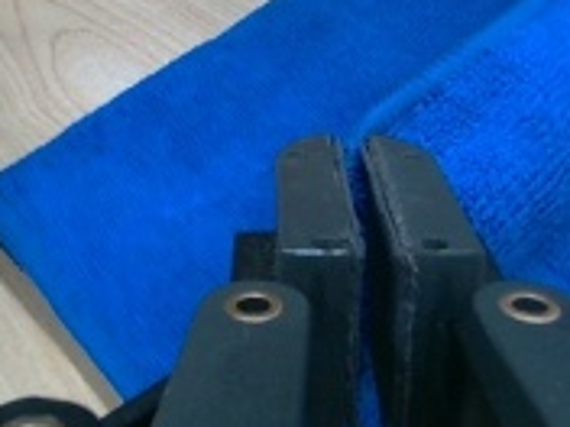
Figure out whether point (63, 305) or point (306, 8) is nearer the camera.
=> point (63, 305)
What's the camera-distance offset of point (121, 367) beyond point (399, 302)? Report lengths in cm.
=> 5.7
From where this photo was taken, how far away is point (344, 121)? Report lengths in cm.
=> 18.0
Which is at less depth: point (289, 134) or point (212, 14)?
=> point (289, 134)
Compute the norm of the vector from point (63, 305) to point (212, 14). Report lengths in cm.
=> 10.2
